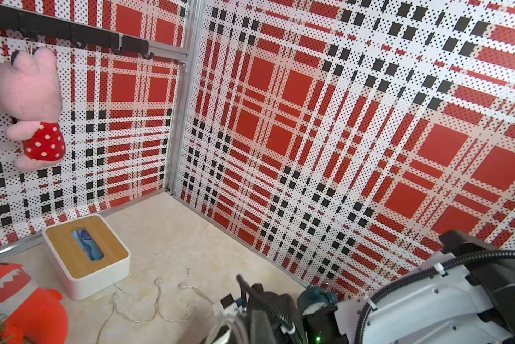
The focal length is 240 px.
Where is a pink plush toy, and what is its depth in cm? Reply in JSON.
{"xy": [27, 77], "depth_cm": 39.4}
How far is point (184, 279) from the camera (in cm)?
62.1
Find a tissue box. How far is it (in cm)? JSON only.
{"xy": [86, 273], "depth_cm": 49.1}
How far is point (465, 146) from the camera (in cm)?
51.3
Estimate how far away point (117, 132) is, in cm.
69.8
